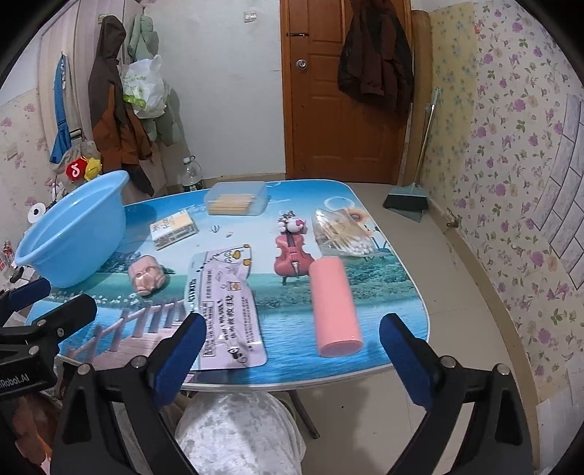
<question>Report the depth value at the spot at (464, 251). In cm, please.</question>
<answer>~96.9 cm.</answer>
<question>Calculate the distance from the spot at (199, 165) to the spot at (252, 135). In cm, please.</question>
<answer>~46.8 cm.</answer>
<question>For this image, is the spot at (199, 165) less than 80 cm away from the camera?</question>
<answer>No.</answer>
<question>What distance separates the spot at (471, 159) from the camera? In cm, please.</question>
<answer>~82.8 cm.</answer>
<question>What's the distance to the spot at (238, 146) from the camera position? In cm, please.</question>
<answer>~145.2 cm.</answer>
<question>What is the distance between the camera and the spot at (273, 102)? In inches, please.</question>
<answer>~49.0 in.</answer>
